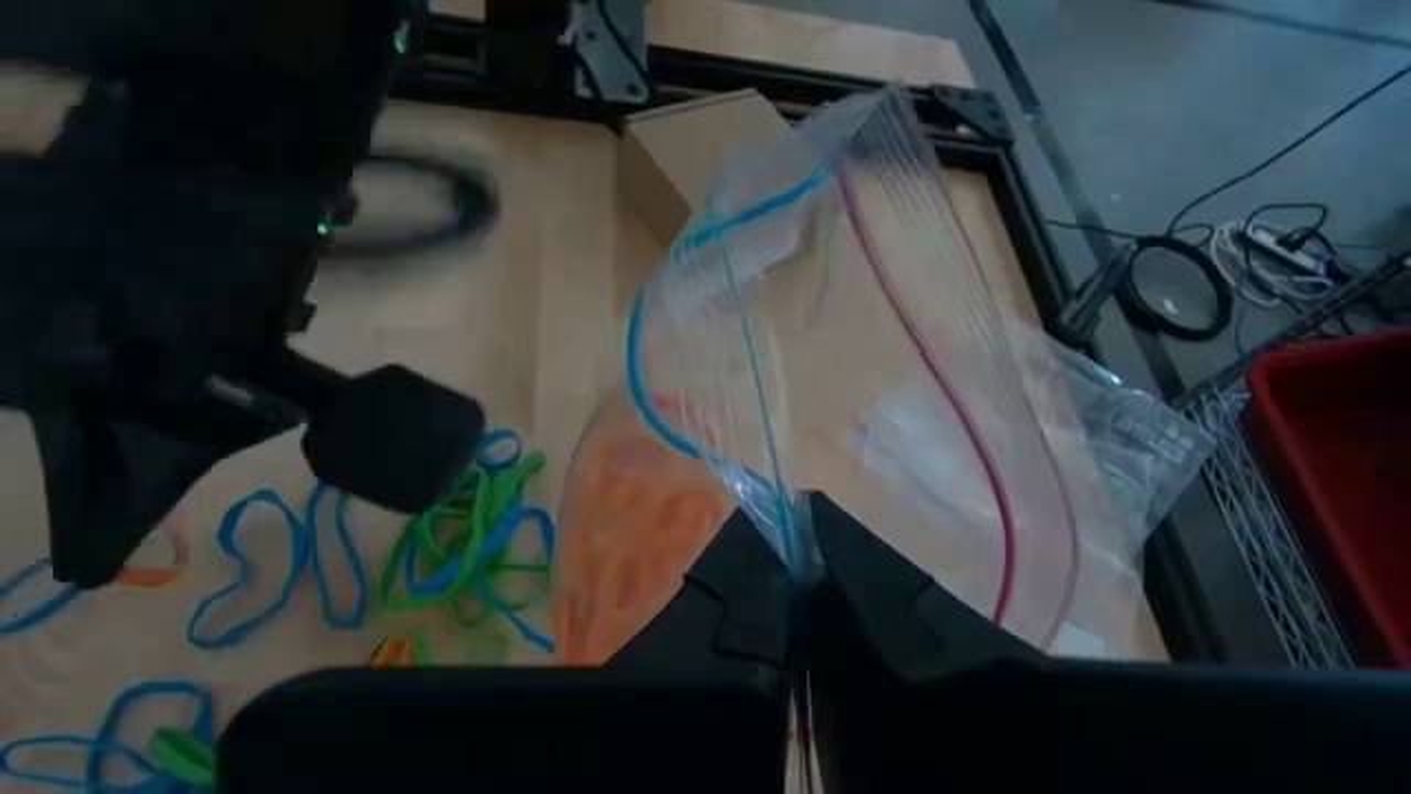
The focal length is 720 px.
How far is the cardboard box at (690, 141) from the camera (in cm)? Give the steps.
Real span ≈ 10.9 cm
Edge pixels: (627, 201), (744, 91)
Span in the image = √((744 − 627)² + (201 − 91)²) = 161 px
Depth = focal length × real span / span in the image = 720 × 10.9 / 161 = 48.7 cm
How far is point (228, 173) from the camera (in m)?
0.182
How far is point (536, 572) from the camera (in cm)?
33.8
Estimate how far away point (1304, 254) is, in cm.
187.7
